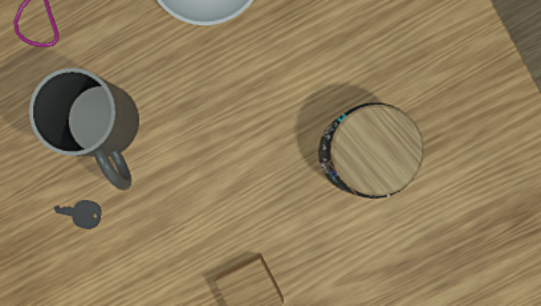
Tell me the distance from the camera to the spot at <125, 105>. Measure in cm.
64.6 cm.

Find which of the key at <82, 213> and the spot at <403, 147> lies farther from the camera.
The key at <82, 213>.

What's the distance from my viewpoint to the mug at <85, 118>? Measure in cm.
70.7 cm.

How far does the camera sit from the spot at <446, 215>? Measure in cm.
71.1 cm.

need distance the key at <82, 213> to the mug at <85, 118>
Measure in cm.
8.9 cm.

